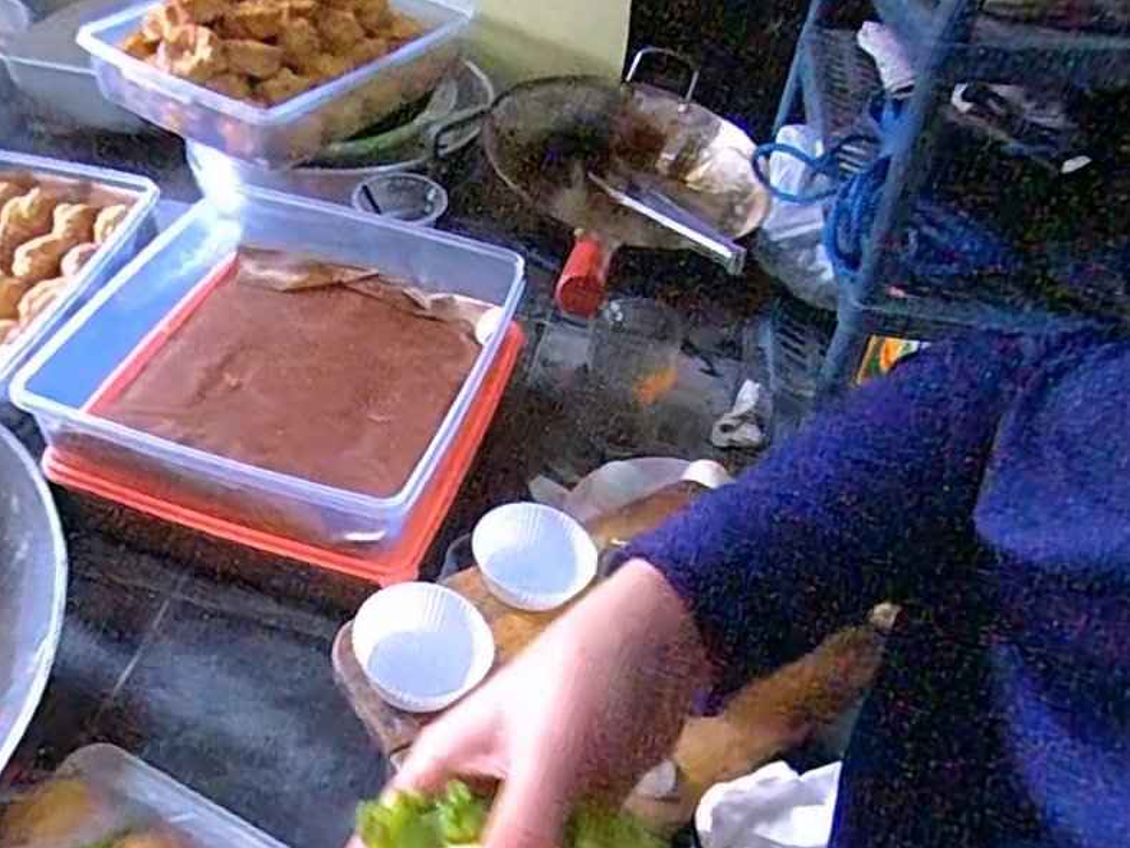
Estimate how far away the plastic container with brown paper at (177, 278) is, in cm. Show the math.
Edges: (81, 310), (451, 446)
Actual size: about 31.0 cm
Apparent size = sqrt((451 - 81)^2 + (446 - 310)^2) = 394 px
Focal length: about 900 px
Distance from the camera = focal length * actual size / apparent size = 900 * 31.0 / 394 = 70.8 cm
